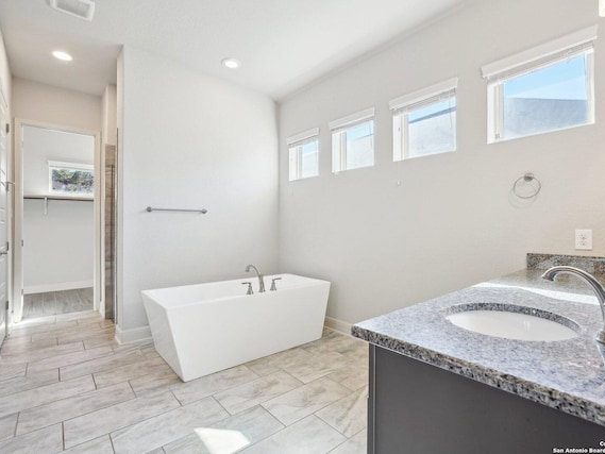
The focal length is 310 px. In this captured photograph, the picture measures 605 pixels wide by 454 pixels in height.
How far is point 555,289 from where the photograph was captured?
1327 millimetres

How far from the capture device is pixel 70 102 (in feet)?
12.5

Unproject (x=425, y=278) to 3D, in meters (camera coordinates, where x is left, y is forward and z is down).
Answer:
(-1.00, 2.50, 0.41)

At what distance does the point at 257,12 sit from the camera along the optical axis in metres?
2.39

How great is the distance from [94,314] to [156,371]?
213cm

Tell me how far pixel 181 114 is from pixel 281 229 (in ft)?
5.72

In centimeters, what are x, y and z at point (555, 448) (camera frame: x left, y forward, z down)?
(-45, 55, 40)

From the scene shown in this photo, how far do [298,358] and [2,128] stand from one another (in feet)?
11.0

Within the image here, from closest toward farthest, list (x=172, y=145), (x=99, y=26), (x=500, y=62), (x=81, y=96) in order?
1. (x=500, y=62)
2. (x=99, y=26)
3. (x=172, y=145)
4. (x=81, y=96)

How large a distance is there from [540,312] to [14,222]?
4.79 metres

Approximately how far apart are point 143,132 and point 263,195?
148cm

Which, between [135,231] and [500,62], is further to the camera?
[135,231]

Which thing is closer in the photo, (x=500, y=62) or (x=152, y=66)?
(x=500, y=62)

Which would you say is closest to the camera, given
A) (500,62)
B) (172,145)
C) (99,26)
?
(500,62)

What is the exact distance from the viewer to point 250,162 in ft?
12.4

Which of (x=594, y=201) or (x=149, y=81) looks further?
(x=149, y=81)

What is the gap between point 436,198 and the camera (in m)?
2.44

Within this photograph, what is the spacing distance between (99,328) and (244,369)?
198 centimetres

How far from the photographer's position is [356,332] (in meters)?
0.87

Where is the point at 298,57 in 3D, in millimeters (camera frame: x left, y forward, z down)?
(41, 3033, -1662)

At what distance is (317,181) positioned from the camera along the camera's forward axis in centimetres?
349

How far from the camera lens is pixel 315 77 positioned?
341cm

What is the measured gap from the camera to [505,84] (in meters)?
2.14
